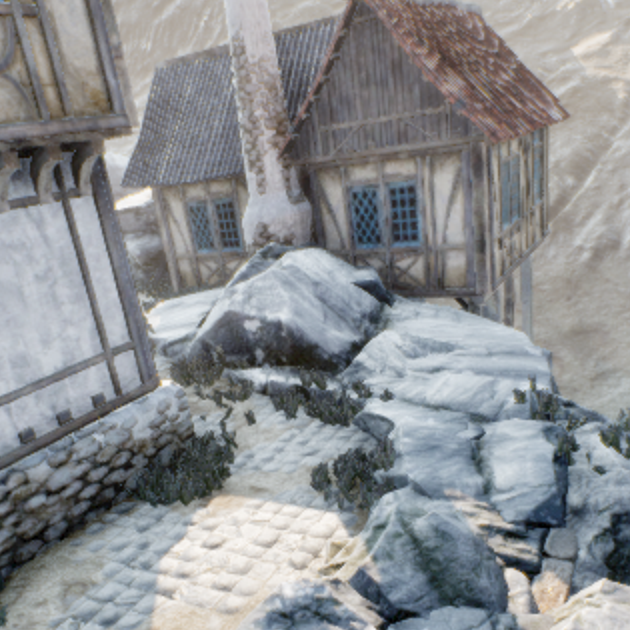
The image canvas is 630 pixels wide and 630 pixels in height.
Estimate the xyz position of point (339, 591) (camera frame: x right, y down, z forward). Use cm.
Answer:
(17, 201, 440)

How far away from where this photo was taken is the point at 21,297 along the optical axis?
655 centimetres

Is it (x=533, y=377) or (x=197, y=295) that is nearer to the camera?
(x=533, y=377)

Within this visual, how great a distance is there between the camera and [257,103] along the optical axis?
14.3 m

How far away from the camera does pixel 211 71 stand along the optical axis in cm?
1798

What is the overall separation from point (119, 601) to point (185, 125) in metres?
14.3

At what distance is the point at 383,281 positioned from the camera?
1470cm

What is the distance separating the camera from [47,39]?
6.16 metres

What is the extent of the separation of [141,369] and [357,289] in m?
5.84

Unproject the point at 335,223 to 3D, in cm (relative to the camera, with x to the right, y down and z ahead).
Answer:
(42, -195, 1484)

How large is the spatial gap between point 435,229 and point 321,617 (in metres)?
10.6

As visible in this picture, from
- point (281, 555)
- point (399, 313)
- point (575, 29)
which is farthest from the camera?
point (575, 29)

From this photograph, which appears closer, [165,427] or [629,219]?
[165,427]

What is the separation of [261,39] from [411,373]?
837 centimetres

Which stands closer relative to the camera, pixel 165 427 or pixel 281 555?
pixel 281 555

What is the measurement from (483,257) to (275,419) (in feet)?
21.4

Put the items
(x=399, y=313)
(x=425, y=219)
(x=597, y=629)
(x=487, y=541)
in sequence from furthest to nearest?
(x=425, y=219) → (x=399, y=313) → (x=487, y=541) → (x=597, y=629)

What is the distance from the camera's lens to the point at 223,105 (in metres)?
17.2

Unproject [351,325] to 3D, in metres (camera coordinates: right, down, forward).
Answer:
(0.61, 0.25, 11.29)

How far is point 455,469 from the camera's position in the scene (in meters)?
6.53

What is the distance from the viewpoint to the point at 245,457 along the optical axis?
8.01 metres

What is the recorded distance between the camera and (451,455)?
6.77m

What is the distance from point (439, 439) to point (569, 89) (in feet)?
167
